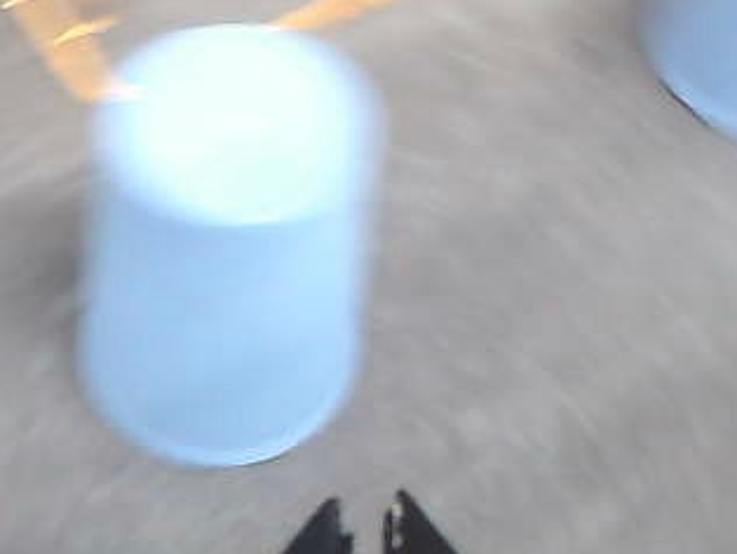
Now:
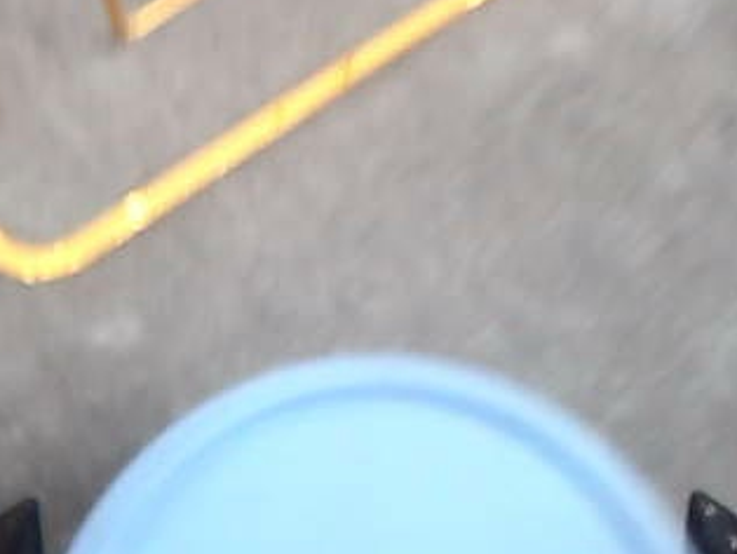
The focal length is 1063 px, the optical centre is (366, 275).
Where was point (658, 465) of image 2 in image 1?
[458, 240]
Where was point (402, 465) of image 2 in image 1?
[258, 71]
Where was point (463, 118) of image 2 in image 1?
[372, 48]
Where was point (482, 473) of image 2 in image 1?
[289, 77]
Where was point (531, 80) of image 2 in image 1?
[418, 31]
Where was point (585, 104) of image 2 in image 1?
[449, 47]
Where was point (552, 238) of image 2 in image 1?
[416, 117]
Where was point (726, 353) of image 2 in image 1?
[511, 188]
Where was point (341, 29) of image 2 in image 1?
out of view
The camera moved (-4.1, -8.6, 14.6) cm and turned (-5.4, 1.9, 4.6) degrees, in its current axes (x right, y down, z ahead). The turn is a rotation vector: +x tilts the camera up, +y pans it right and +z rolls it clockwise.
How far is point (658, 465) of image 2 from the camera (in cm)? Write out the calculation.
Match in image 1: (458, 240)
Lens distortion: small
Without the rotation = (458, 240) rotated by (5.4, -1.9, -4.6) degrees = (416, 133)
Disparity in y = 133 − 465 = -332 px
Pixels from centre = 133 − 275 = -142 px
Depth = (focal length × move down − pixels from centre × move ahead) ÷ disparity = (1063 × (-8.6) − (-142) × 14.6) ÷ (-332) = (-9141.8 − (-2073.2)) ÷ (-332) = -7068.6 ÷ (-332) = 21.3 cm
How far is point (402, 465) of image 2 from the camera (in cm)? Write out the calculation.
Match in image 1: (258, 71)
Lens distortion: small
Without the rotation = (258, 71) rotated by (5.4, -1.9, -4.6) degrees = (199, -25)
Disparity in y = -25 − 465 = -490 px
Pixels from centre = -25 − 275 = -300 px
Depth = (focal length × move down − pixels from centre × move ahead) ÷ disparity = (1063 × (-8.6) − (-300) × 14.6) ÷ (-490) = (-9141.8 − (-4380)) ÷ (-490) = -4761.8 ÷ (-490) = 9.7 cm
